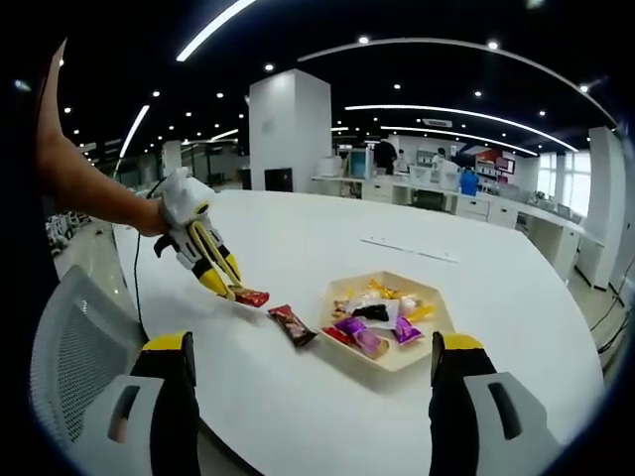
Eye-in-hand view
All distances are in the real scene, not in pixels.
Distance from the spot at <402, 401> to the spot at <489, 210>?
Answer: 2399 mm
Guess how far the spot at <415, 113> is from the lens.
Answer: 4435 mm
Tell me the distance between the camera and the spot at <339, 421>.
Answer: 156 mm
i need the depth for the spot at <231, 388>
Answer: 191 mm
How much more depth does the spot at <489, 210> have than the spot at <402, 401>?
Answer: 1501 mm
Is it the spot at <369, 248> or the spot at <374, 393> that's farther from the camera?
Answer: the spot at <369, 248>
Can you estimate how far the spot at <374, 393> is from the spot at <339, 421>?
Answer: 54 mm
